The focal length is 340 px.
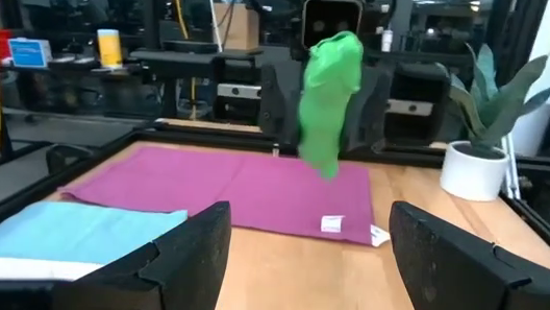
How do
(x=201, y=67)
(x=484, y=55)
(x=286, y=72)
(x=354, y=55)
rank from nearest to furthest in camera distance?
(x=354, y=55) → (x=286, y=72) → (x=484, y=55) → (x=201, y=67)

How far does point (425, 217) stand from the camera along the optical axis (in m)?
0.090

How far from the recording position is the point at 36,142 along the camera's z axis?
3.009 meters

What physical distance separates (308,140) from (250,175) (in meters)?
0.391

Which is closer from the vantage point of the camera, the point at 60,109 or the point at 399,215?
the point at 399,215

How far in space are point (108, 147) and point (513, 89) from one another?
0.695 metres

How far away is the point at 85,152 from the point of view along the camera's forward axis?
605 millimetres

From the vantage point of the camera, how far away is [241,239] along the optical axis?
0.427 meters

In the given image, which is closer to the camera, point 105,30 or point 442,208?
point 442,208

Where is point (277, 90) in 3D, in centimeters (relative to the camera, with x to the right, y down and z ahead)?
(0.2, -4.9, 25.6)

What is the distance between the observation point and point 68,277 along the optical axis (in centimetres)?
24.3

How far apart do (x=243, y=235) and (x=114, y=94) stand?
3.637 m

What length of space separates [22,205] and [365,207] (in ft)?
1.590

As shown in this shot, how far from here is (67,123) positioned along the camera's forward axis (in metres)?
3.538

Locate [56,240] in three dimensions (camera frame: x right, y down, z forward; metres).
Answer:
(-0.260, 0.102, 0.402)

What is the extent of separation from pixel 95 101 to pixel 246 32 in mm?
2997

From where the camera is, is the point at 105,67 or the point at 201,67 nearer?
the point at 201,67

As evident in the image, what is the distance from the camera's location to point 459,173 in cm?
55.8

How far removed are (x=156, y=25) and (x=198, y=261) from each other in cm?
118.4

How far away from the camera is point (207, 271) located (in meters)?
0.083

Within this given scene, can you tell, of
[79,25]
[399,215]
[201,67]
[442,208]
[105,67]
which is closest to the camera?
[399,215]

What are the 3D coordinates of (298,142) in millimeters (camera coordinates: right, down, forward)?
(16, -8, 224)

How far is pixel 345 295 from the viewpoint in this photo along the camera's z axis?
34.3cm
